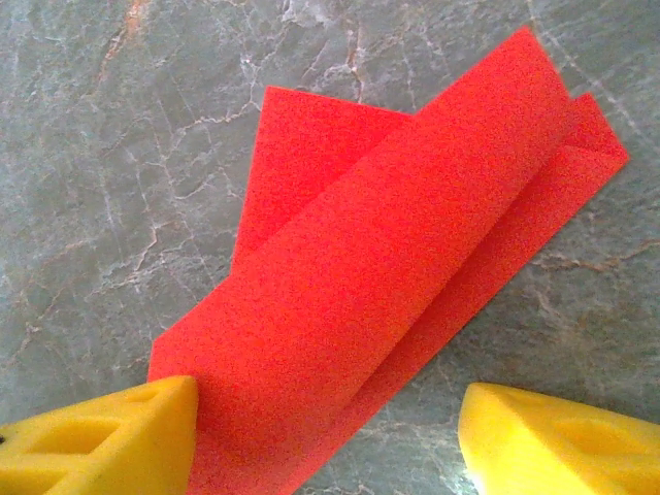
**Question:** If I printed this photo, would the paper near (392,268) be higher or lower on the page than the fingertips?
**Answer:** higher

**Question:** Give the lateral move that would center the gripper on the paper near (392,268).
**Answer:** right 1.1cm

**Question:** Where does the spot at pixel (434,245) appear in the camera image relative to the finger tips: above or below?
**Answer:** above

